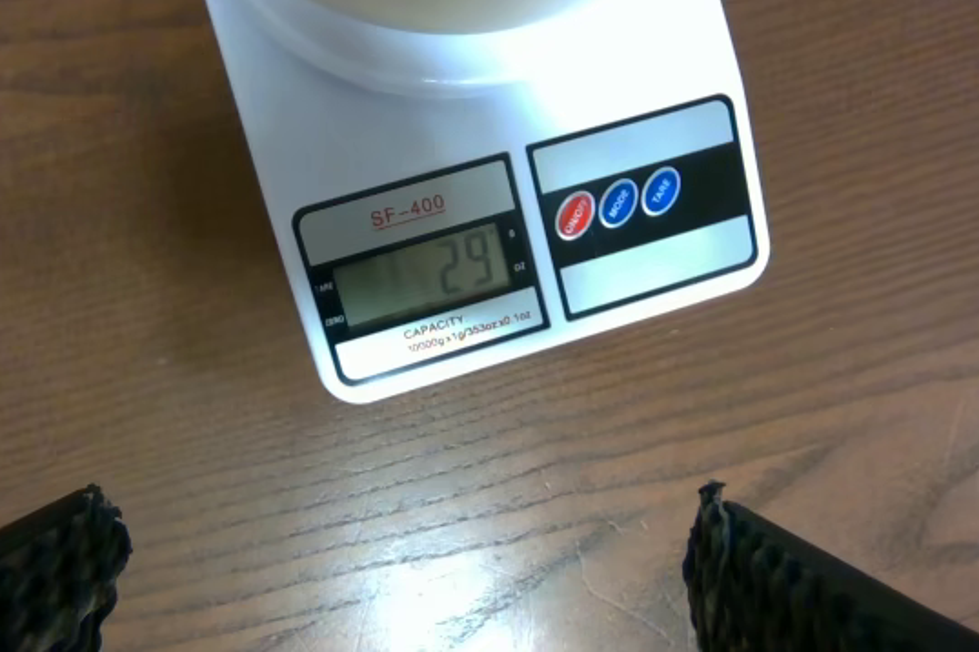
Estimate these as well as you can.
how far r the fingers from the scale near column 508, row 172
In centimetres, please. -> 11.7cm
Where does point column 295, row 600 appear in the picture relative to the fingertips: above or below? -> below
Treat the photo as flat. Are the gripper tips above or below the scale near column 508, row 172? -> below
